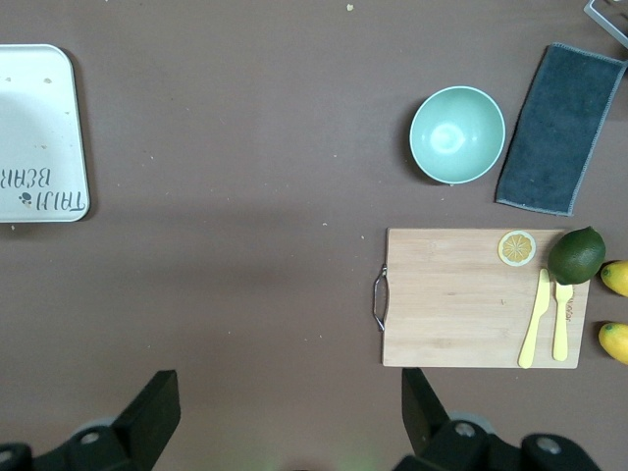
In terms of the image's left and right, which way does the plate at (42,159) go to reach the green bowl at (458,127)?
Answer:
right
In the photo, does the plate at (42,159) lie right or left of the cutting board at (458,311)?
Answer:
left
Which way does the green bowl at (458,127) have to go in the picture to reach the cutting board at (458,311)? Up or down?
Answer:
down
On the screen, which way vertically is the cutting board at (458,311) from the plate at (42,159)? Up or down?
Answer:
down
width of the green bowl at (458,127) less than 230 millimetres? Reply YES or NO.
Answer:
YES.
